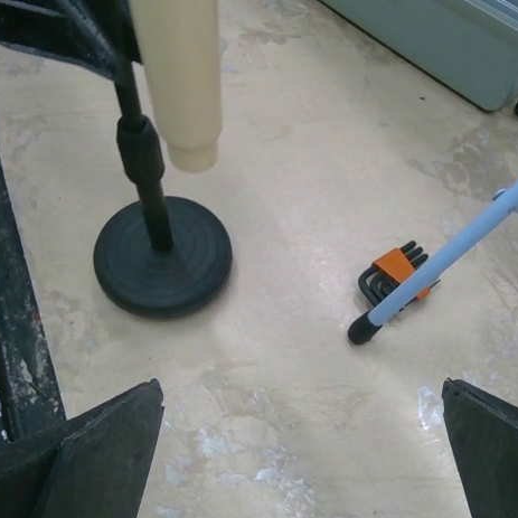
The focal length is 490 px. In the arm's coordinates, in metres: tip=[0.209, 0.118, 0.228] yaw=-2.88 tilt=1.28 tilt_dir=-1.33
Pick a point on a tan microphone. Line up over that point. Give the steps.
Tan microphone: at (197, 95)
Going straight down, the gripper lands at: (285, 493)
Gap right in the picture ≈ -0.046 m
Gap up in the picture ≈ 0.135 m
Picture right, in the arm's axes = (cos(yaw), sin(yaw)) = (cos(-2.88), sin(-2.88)) = (-0.966, -0.259)
Picture up, in the arm's axes = (-sin(yaw), cos(yaw)) = (0.259, -0.966)
Move = gap right * picture right + gap up * picture up = -0.046 * (-0.966, -0.259) + 0.135 * (0.259, -0.966) = (0.079, -0.118) m
Goal = tip + move = (0.209, 0.118) + (0.079, -0.118) = (0.288, 0.000) m
Distance to move = sqrt(0.079^2 + (-0.118)^2) = 0.142 m
Lined up before moving (within 0.02 m)? 0.142 >= 0.02, so no
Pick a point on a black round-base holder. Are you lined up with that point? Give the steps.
Black round-base holder: at (157, 284)
Going straight down, the gripper lands at: (285, 493)
Gap right in the picture ≈ -0.102 m
Gap up in the picture ≈ 0.146 m
Picture right, in the arm's axes = (cos(yaw), sin(yaw)) = (cos(-2.88), sin(-2.88)) = (-0.966, -0.259)
Picture up, in the arm's axes = (-sin(yaw), cos(yaw)) = (0.259, -0.966)
Move = gap right * picture right + gap up * picture up = -0.102 * (-0.966, -0.259) + 0.146 * (0.259, -0.966) = (0.136, -0.115) m
Goal = tip + move = (0.209, 0.118) + (0.136, -0.115) = (0.345, 0.003) m
Distance to move = sqrt(0.136^2 + (-0.115)^2) = 0.178 m
Lined up (within 0.02 m)? 0.178 >= 0.02, so no
